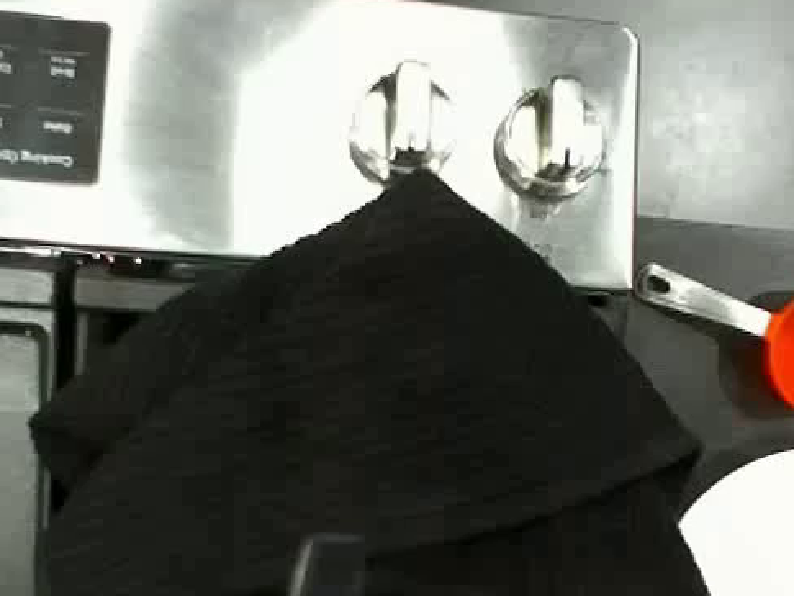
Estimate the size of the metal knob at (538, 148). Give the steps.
Physical size ~ 5.1 cm
Edges: (499, 168), (597, 119)
Apparent size = sqrt((597 - 499)**2 + (168 - 119)**2) = 110 px
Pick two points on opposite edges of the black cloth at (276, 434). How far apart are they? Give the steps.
Physical size ~ 28.1 cm
Edges: (39, 412), (686, 472)
Apparent size = sqrt((686 - 39)**2 + (472 - 412)**2) = 650 px
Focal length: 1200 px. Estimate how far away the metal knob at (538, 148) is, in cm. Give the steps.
Depth = focal length * physical size / apparent size = 1200 * 5.1 / 110 = 55.6 cm
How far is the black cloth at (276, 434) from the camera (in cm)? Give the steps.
Depth = focal length * physical size / apparent size = 1200 * 28.1 / 650 = 51.9 cm
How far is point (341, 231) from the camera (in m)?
0.532
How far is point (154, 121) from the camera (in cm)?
55.3
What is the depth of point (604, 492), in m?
0.502
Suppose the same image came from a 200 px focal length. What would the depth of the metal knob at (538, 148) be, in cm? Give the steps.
Depth = focal length * physical size / apparent size = 200 * 5.1 / 110 = 9.3 cm
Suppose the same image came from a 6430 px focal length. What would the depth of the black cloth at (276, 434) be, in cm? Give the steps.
Depth = focal length * physical size / apparent size = 6430 * 28.1 / 650 = 278.0 cm
